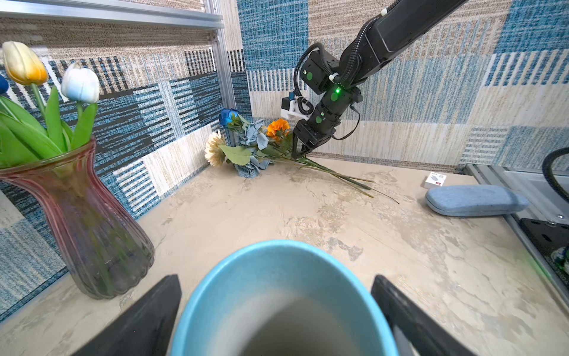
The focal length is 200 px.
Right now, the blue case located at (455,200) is four hundred forty-three millimetres from the gripper tips.
